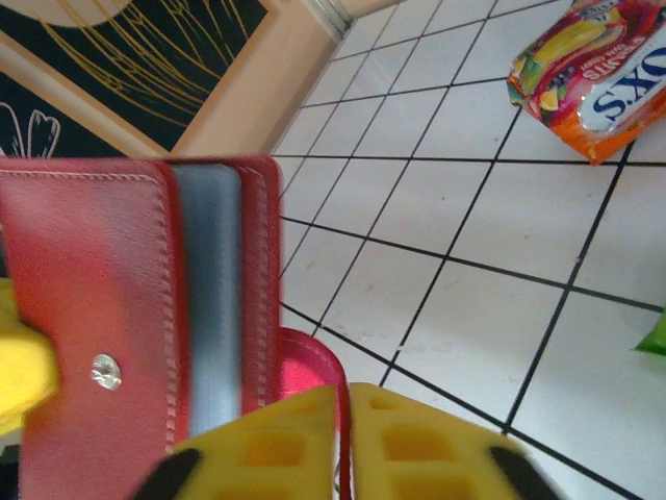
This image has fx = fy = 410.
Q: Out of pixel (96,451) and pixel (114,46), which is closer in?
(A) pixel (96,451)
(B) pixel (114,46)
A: (A)
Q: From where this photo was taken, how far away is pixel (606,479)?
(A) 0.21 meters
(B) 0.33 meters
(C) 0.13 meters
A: (A)
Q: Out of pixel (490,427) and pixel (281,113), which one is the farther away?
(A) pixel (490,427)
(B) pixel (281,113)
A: (B)
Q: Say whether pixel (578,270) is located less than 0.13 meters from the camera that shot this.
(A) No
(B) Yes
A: (A)
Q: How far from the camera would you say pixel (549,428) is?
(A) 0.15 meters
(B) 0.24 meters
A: (B)
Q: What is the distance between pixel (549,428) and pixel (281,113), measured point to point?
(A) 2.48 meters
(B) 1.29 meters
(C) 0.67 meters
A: (C)
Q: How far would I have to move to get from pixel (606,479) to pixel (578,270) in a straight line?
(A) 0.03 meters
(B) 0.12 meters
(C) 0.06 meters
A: (B)
